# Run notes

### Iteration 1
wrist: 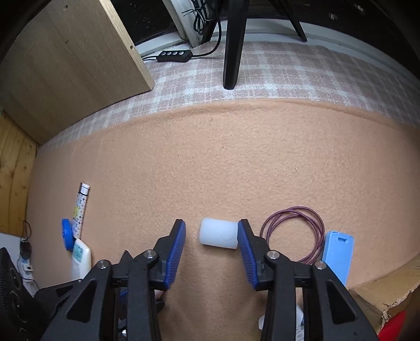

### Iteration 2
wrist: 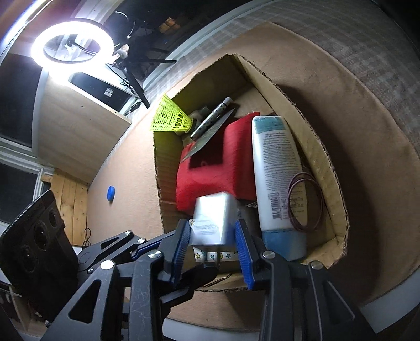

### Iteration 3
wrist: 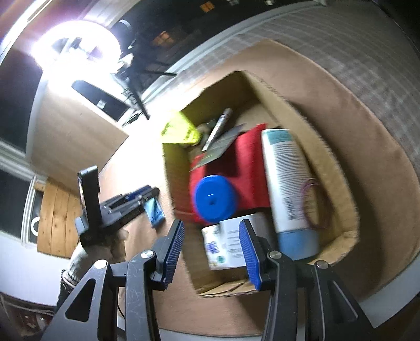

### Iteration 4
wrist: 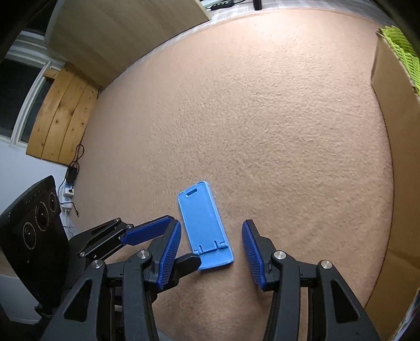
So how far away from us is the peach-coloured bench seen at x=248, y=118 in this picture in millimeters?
142 millimetres.

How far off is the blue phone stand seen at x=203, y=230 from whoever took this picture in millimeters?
137 millimetres.

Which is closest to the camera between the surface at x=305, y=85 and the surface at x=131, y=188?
The surface at x=305, y=85.

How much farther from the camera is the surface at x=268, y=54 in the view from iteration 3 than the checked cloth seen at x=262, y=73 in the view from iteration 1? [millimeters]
101 millimetres.

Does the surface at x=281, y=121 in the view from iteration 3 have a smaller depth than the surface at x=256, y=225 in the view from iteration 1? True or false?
False.

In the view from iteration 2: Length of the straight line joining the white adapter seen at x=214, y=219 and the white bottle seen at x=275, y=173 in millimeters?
65 millimetres.

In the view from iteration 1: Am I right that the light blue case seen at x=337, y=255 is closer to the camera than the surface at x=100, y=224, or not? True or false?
True.

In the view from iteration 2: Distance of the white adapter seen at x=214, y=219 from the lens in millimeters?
123 millimetres.

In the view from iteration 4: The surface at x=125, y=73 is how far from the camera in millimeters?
392 millimetres.

